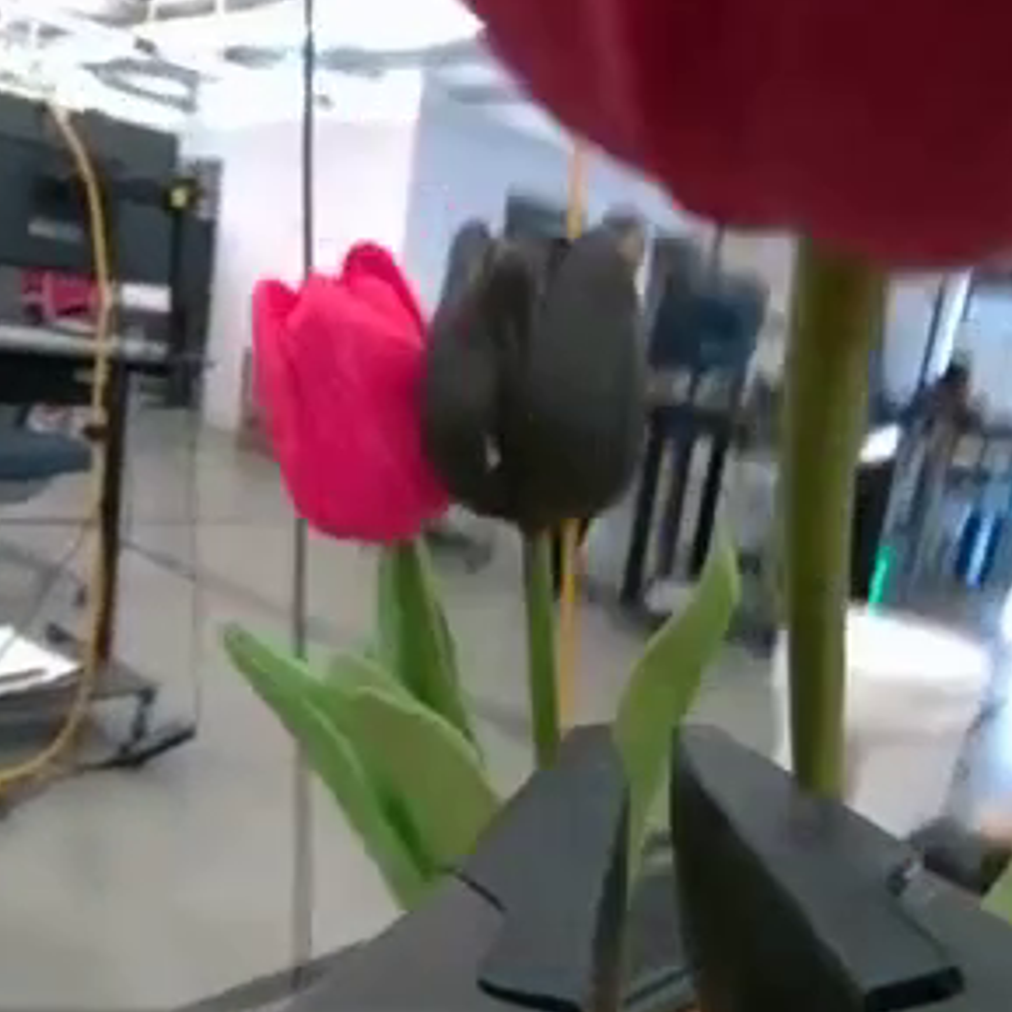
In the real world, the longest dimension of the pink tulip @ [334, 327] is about 43 mm.
